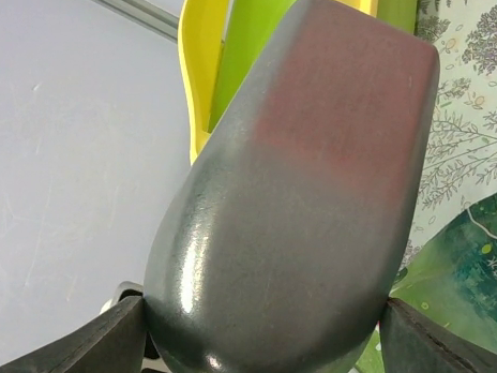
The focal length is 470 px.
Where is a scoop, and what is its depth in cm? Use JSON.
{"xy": [280, 242], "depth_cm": 12.1}
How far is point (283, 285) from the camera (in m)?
0.12
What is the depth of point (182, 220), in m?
0.12
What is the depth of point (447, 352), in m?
0.10
